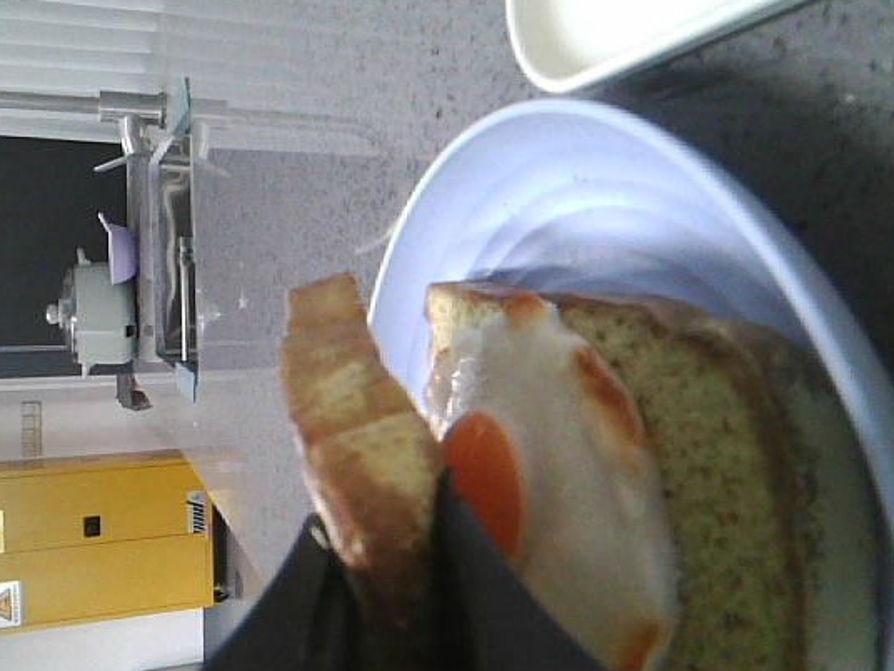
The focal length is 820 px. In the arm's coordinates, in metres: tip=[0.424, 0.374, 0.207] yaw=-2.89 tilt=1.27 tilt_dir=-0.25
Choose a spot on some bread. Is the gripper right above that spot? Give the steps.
Bread: pixel (768, 670)
Spot straight below the gripper: (757, 546)
Error right in the image ≈ -0.001 m
Error up in the image ≈ -0.020 m
Image right, in the arm's axes = (cos(yaw), sin(yaw)) = (cos(-2.89), sin(-2.89)) = (-0.969, -0.249)
Image up, in the arm's axes = (-sin(yaw), cos(yaw)) = (0.249, -0.969)
Move = error right * image right + error up * image up = -0.001 * (-0.969, -0.249) + (-0.020) * (0.249, -0.969) = (-0.004, 0.020) m
Goal = tip + move = (0.424, 0.374) + (-0.004, 0.020) = (0.420, 0.394) m
Distance to move = sqrt((-0.004)^2 + 0.020^2) = 0.02040 m
Lined up (within 0.02 m)? 0.02040 >= 0.02, so no
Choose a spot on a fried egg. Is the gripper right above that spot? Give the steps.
Fried egg: pixel (537, 424)
Spot straight below the gripper: (757, 546)
Error right in the image ≈ -0.050 m
Error up in the image ≈ 0.022 m
Image right, in the arm's axes = (cos(yaw), sin(yaw)) = (cos(-2.89), sin(-2.89)) = (-0.969, -0.249)
Image up, in the arm's axes = (-sin(yaw), cos(yaw)) = (0.249, -0.969)
Move = error right * image right + error up * image up = -0.050 * (-0.969, -0.249) + 0.022 * (0.249, -0.969) = (0.054, -0.009) m
Goal = tip + move = (0.424, 0.374) + (0.054, -0.009) = (0.478, 0.365) m
Distance to move = sqrt(0.054^2 + (-0.009)^2) = 0.055 m
Lined up (within 0.02 m)? 0.055 >= 0.02, so no
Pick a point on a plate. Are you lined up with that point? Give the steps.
Plate: pixel (559, 194)
Spot straight below the gripper: (757, 546)
Error right in the image ≈ -0.072 m
Error up in the image ≈ 0.082 m
Image right, in the arm's axes = (cos(yaw), sin(yaw)) = (cos(-2.89), sin(-2.89)) = (-0.969, -0.249)
Image up, in the arm's axes = (-sin(yaw), cos(yaw)) = (0.249, -0.969)
Move = error right * image right + error up * image up = -0.072 * (-0.969, -0.249) + 0.082 * (0.249, -0.969) = (0.090, -0.062) m
Goal = tip + move = (0.424, 0.374) + (0.090, -0.062) = (0.514, 0.312) m
Distance to move = sqrt(0.090^2 + (-0.062)^2) = 0.109 m
Lined up (within 0.02 m)? 0.109 >= 0.02, so no
